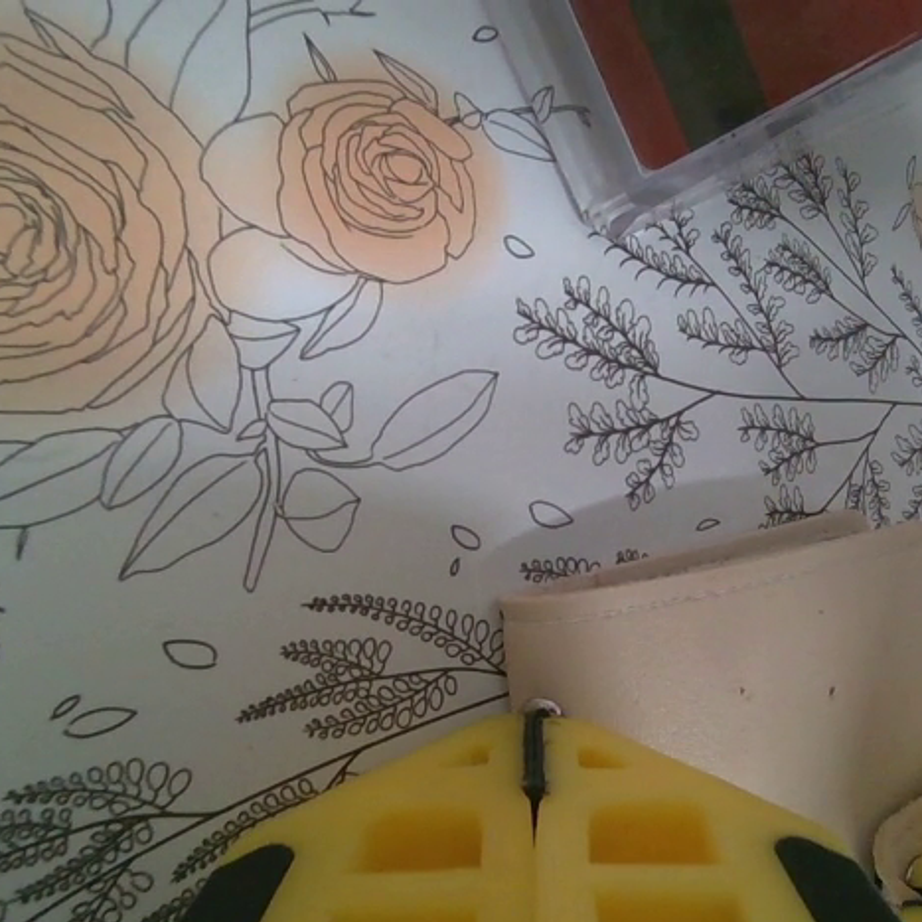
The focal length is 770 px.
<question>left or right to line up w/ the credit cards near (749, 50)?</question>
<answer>Right, judging by the image.</answer>
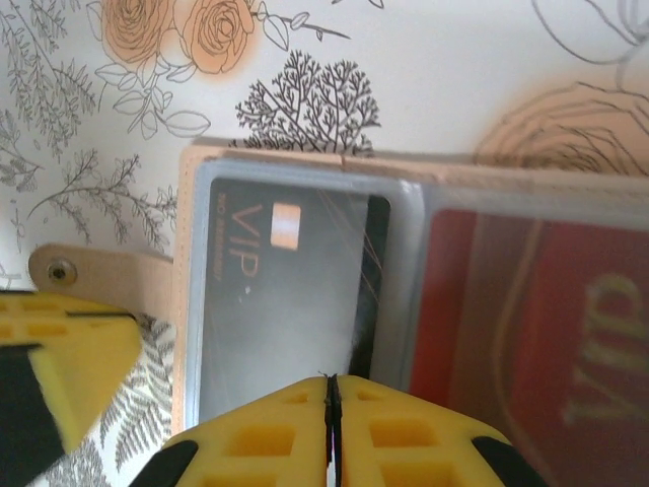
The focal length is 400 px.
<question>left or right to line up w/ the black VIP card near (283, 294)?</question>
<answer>Left, judging by the image.</answer>
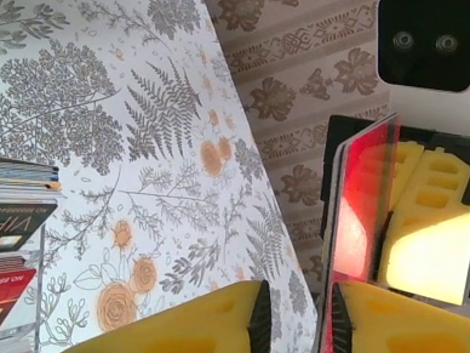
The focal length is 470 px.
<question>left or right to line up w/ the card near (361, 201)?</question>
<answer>Right, judging by the image.</answer>
